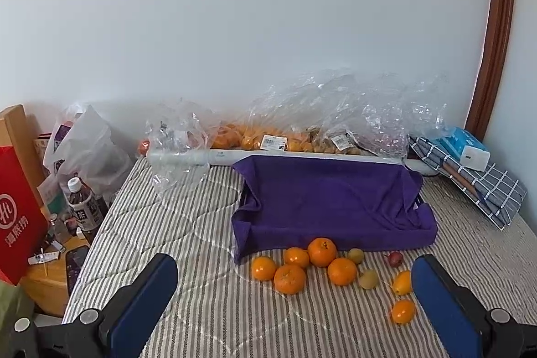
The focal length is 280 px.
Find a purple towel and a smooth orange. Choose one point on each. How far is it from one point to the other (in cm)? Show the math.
Purple towel: at (367, 205), depth ≈ 50.3 cm
Smooth orange: at (321, 251), depth ≈ 37.9 cm
Difference in the image plane ≈ 10.7 cm
Depth difference = 50.3 - 37.9 = 12.4 cm
Distance = √(difference in the image plane² + depth difference²) = √(10.7² + 12.4²) = 16.4 cm
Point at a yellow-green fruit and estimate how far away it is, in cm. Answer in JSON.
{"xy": [357, 255], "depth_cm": 39.5}
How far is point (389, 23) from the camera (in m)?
0.614
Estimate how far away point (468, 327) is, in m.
0.063
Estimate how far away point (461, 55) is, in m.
0.672
